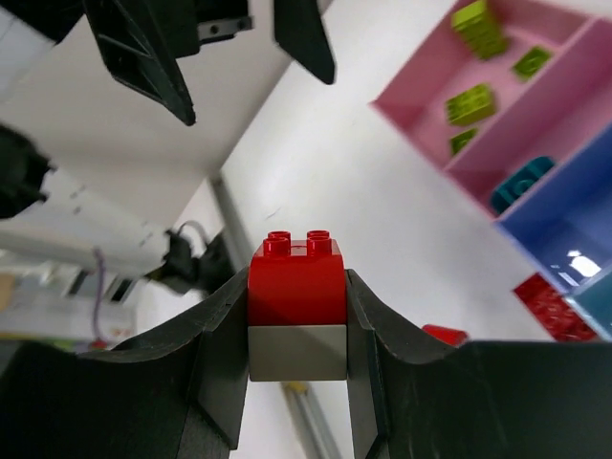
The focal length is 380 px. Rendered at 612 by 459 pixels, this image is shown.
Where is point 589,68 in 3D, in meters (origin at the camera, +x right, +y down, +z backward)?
(0.234, -0.135, -0.316)

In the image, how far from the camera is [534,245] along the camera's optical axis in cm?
32.6

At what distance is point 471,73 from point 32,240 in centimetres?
85.3

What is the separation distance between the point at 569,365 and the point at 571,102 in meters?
0.391

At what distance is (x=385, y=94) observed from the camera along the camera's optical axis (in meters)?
0.441

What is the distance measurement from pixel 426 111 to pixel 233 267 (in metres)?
0.409

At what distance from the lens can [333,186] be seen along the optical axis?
0.562 m

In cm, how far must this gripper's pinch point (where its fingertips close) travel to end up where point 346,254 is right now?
35.5

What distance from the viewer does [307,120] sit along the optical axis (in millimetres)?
666

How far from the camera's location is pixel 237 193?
770mm

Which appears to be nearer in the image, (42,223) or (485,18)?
(485,18)

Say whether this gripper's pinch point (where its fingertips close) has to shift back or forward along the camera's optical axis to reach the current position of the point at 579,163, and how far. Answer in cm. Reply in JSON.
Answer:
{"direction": "forward", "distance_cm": 12.6}

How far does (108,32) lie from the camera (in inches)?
7.95

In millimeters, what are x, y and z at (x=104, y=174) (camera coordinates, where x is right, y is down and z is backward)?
(-443, -111, -787)

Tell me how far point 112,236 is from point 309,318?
472mm

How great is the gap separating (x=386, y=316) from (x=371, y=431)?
29mm

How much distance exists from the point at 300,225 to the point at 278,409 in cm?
26.5

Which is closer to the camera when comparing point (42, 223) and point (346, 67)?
point (42, 223)

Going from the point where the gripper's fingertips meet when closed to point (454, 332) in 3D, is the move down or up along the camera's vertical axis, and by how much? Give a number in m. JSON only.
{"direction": "down", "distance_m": 0.066}

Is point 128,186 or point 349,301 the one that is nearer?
point 349,301

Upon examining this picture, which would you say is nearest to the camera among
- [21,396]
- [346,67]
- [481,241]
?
[21,396]

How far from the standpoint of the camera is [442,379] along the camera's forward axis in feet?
0.130

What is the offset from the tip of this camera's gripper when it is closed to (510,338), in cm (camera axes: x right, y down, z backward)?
(17.9, 8.0, -18.0)

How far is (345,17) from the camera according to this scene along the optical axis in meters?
0.677

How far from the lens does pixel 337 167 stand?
1.866 ft

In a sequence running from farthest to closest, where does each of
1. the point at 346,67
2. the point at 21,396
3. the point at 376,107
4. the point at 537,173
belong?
the point at 346,67
the point at 376,107
the point at 537,173
the point at 21,396

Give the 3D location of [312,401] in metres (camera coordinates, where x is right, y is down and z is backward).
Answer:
(-0.003, 0.219, -0.469)
